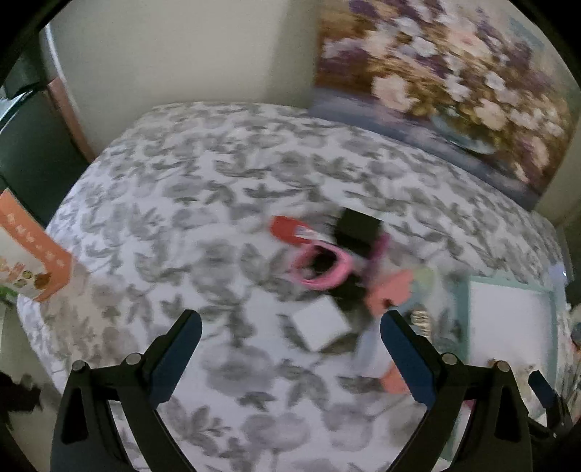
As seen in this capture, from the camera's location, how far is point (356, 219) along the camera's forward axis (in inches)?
9.62

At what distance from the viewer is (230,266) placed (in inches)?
9.67

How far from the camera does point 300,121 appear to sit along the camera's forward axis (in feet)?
1.261

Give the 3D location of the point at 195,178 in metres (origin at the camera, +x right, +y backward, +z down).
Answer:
(-0.147, -0.315, -0.112)

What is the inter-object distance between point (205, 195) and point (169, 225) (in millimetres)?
67

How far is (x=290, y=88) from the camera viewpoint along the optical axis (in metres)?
0.411

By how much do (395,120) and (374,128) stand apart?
0.048m

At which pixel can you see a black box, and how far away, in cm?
(358, 225), 24.0 cm

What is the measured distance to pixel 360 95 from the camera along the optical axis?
0.326 meters

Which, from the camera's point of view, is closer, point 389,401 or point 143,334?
point 389,401

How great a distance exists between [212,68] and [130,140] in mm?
270

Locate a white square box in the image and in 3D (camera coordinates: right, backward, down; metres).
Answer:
[320, 322], at (0.028, -0.193, 0.066)

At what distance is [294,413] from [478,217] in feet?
1.316

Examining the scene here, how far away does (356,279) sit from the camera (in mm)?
205

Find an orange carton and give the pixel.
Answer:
(32,250)

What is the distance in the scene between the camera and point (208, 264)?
24.7 cm

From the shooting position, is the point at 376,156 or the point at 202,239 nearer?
the point at 202,239

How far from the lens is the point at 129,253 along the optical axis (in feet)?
0.831

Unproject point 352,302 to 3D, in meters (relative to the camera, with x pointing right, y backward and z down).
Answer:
(0.059, -0.199, 0.050)

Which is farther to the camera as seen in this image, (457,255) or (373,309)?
(457,255)
